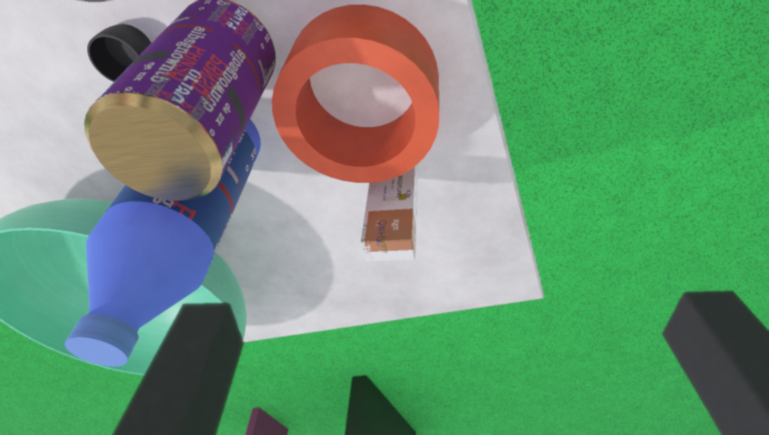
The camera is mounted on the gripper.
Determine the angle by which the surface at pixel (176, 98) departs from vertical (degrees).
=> 0°
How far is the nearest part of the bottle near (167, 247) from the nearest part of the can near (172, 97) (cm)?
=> 1.2 centimetres
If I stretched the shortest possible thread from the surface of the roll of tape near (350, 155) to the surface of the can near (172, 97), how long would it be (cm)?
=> 0.8 centimetres
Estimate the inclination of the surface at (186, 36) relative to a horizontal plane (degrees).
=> 90°
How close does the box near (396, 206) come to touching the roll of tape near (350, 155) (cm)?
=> 1.3 centimetres
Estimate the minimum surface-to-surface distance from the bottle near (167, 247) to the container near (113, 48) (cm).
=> 3.2 centimetres
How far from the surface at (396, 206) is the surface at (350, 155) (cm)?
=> 4.9 centimetres
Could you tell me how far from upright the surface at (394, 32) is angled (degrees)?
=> 0°
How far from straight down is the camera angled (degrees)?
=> 46°
